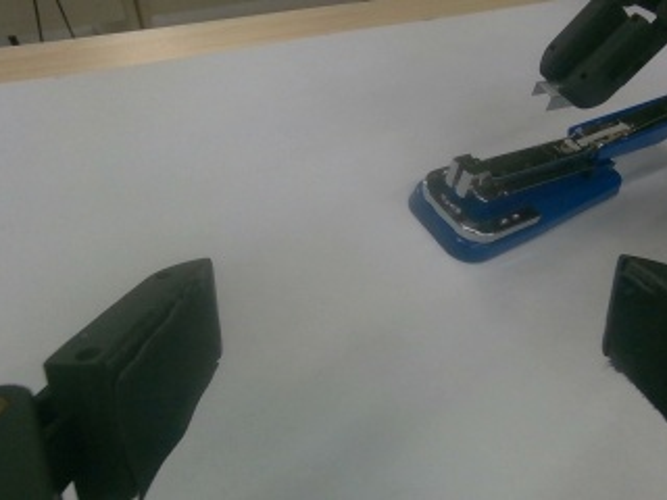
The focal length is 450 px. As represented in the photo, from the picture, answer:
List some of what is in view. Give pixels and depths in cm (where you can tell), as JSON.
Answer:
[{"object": "stapler", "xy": [520, 192], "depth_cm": 23.0}, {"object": "staple strip", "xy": [553, 96]}]

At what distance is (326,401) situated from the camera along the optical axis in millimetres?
174

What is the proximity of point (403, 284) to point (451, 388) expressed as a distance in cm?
5.4

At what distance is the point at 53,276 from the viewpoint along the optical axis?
0.677 ft

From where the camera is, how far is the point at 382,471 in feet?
0.519

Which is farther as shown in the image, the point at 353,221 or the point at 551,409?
the point at 353,221

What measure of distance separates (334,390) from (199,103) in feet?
0.707

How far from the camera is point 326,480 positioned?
156mm

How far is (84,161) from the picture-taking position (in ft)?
0.846

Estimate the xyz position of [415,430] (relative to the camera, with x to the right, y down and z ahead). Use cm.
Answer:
(3.1, 6.8, 16.9)

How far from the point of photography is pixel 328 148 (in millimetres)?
280

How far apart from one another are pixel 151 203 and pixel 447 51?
0.930 ft

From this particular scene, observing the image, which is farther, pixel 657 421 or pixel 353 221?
pixel 353 221

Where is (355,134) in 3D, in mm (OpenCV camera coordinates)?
(15, -75, 293)

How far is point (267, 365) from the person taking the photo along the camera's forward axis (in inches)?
7.22

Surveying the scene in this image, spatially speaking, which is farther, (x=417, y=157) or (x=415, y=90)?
(x=415, y=90)

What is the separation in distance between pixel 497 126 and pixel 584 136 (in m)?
0.069

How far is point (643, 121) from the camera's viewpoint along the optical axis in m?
0.267
